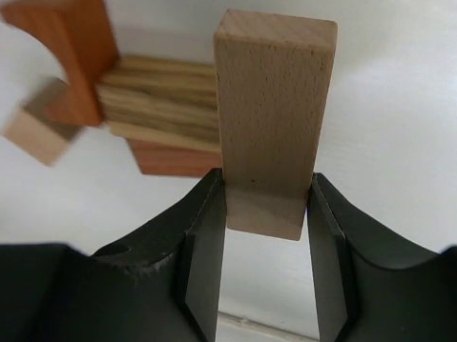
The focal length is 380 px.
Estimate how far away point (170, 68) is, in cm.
17.2
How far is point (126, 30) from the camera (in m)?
0.177
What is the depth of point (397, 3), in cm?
14.5
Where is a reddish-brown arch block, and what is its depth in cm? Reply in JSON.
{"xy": [65, 15], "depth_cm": 14.7}
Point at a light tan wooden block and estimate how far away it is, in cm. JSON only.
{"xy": [272, 58], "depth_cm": 9.0}
